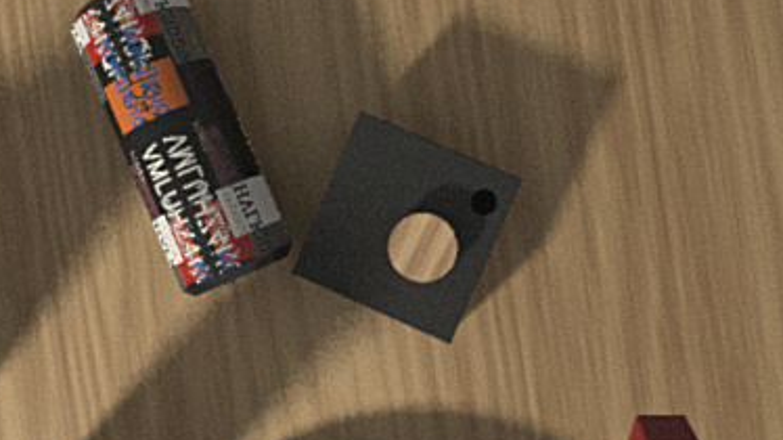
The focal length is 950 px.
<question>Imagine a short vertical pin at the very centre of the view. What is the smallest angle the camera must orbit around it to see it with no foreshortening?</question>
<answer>84 degrees.</answer>
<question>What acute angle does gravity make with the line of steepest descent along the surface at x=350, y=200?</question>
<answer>90 degrees.</answer>
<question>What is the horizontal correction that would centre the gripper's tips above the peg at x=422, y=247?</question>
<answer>1.2 cm.</answer>
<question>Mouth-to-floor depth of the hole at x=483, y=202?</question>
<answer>1.6 cm.</answer>
